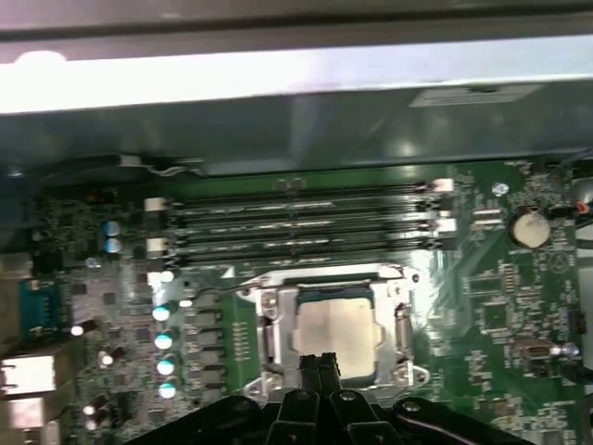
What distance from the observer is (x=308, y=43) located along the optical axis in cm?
5.3

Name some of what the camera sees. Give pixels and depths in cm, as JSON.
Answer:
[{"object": "metal-framed socket", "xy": [268, 314], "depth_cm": 19.9}]

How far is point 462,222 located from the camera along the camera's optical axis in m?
0.21

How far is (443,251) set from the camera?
0.676 ft

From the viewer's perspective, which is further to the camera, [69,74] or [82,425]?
[82,425]

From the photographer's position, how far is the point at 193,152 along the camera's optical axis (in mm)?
156

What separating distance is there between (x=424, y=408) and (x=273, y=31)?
0.340 ft

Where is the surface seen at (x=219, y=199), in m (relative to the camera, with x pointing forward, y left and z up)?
(0.200, 0.041, 0.014)

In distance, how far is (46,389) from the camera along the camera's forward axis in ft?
0.56

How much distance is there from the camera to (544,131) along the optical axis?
14.7 cm

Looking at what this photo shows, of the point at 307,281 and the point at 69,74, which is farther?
the point at 307,281

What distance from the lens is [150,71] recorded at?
0.05m

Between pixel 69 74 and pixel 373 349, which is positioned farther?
pixel 373 349

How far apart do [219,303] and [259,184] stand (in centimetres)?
6.9

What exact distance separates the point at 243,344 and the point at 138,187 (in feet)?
0.34

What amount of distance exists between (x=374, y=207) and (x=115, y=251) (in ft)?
0.46

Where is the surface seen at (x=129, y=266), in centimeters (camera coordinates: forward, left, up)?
(19.9, 9.0, -2.2)

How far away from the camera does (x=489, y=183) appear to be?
20.7cm
